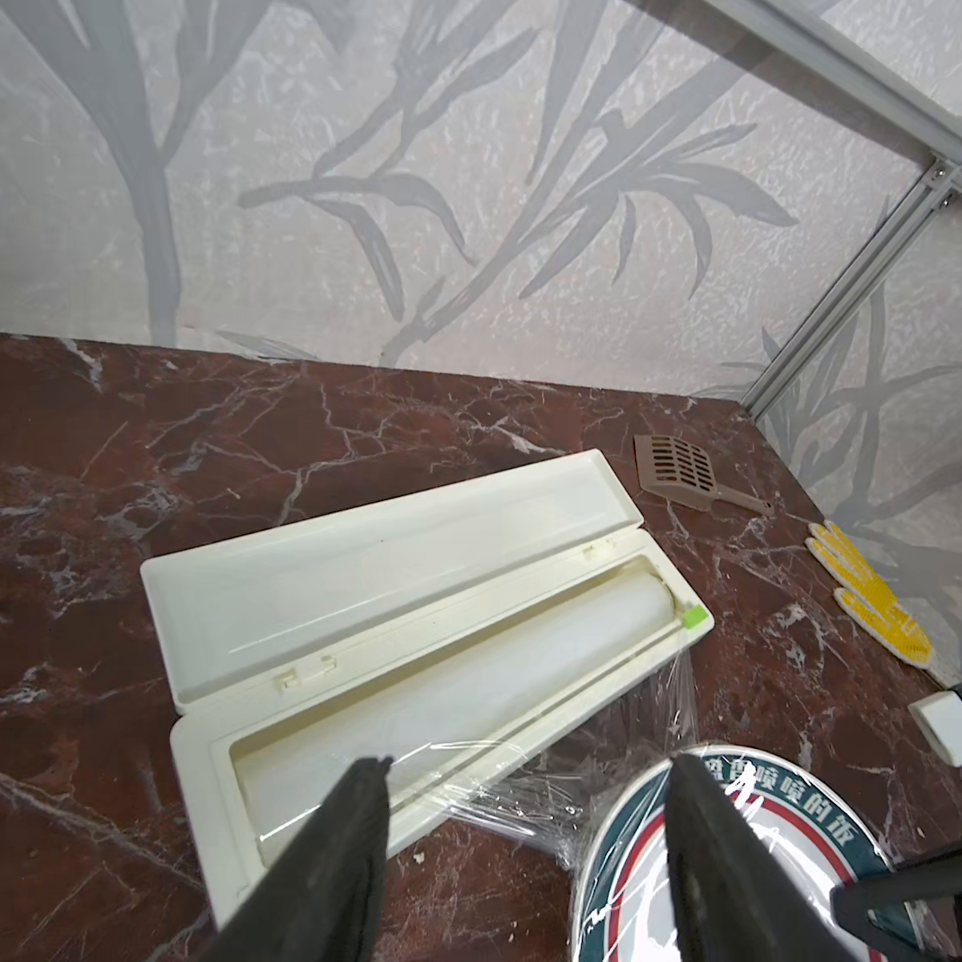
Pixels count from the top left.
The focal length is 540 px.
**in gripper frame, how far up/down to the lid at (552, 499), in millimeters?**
down 121

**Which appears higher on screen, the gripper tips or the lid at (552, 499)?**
The lid at (552, 499)

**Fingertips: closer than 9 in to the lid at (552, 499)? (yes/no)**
No

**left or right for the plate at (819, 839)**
right

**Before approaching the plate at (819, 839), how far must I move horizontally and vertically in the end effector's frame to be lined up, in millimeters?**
right 165, then down 218

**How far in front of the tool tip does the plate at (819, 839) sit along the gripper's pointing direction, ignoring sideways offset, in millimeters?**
121

